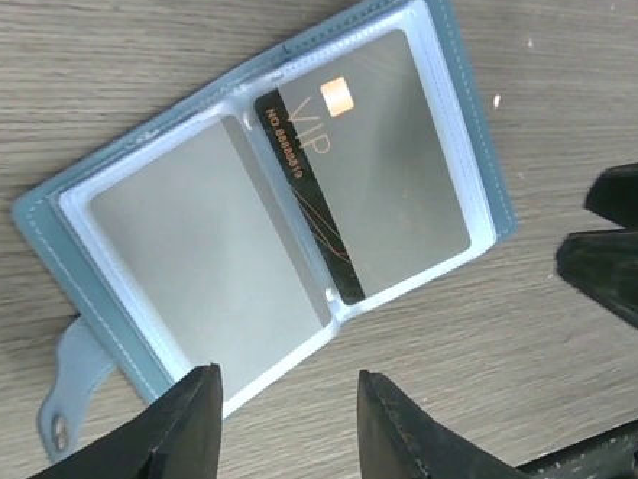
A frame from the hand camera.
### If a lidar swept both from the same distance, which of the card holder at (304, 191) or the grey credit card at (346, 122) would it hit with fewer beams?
the grey credit card

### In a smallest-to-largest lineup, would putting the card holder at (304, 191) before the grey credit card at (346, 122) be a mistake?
yes

